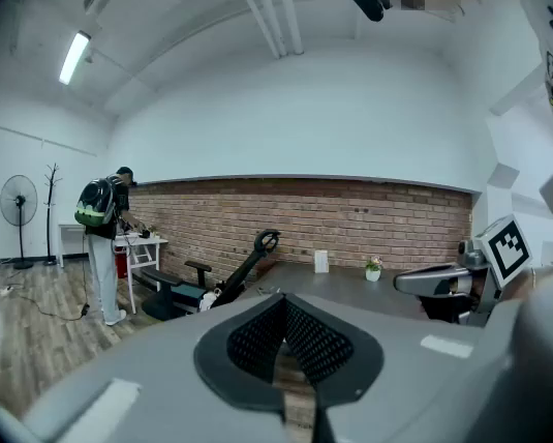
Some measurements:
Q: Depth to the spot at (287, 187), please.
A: 123.6 cm
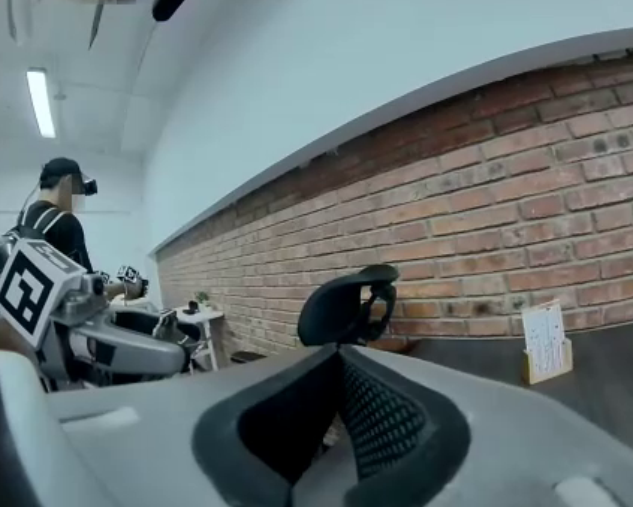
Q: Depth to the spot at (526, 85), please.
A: 34.7 cm
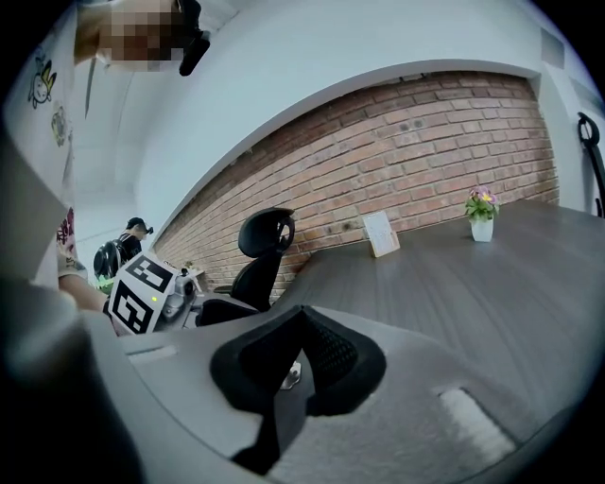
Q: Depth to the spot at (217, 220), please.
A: 104.0 cm
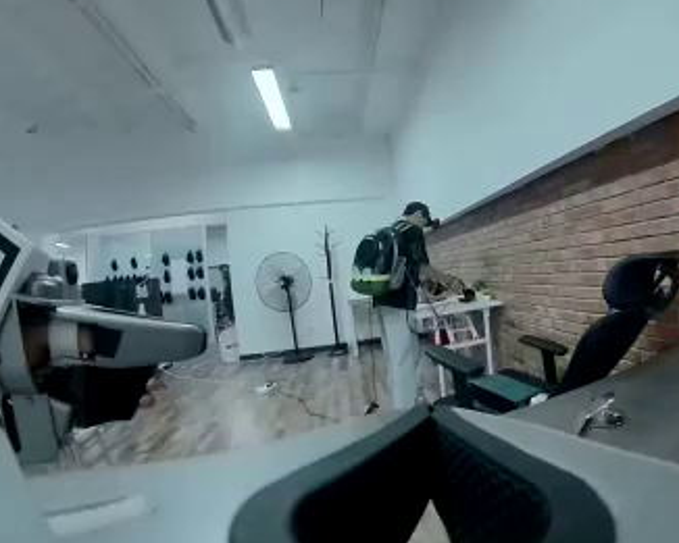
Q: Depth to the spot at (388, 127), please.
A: 416.3 cm
